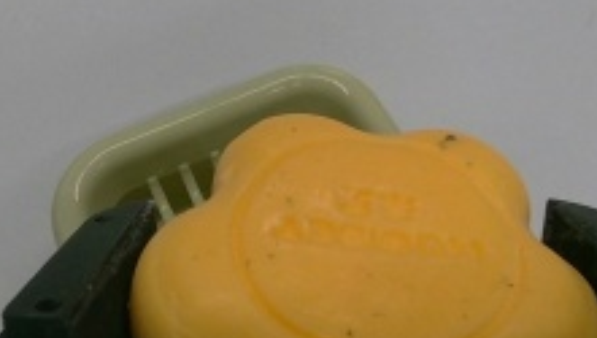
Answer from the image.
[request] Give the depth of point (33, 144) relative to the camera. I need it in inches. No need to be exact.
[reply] ~7 inches.
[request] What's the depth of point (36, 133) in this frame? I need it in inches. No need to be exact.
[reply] ~7 inches.
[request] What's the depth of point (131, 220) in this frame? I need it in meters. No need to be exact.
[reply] ~0.09 meters.
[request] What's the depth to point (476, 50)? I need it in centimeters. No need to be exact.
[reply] ~20 centimeters.
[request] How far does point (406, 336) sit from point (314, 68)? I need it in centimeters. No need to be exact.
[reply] ~10 centimeters.
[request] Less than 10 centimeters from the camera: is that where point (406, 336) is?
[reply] Yes.
